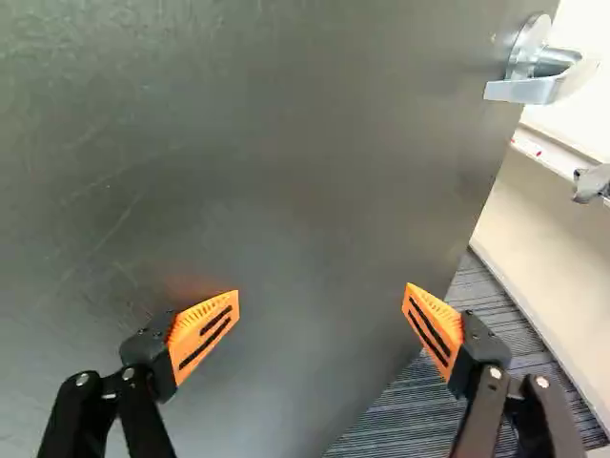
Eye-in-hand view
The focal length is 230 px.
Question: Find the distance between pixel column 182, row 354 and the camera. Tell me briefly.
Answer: Estimated at 0.122 m.

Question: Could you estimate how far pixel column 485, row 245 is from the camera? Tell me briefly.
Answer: Pixel column 485, row 245 sits about 1.187 m away.

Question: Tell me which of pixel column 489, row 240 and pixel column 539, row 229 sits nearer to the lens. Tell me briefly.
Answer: It looks like pixel column 539, row 229 is nearer.

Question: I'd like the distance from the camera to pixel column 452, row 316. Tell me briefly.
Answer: Somewhere near 0.137 m.

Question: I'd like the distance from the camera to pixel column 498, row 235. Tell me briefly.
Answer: Roughly 1.116 m.

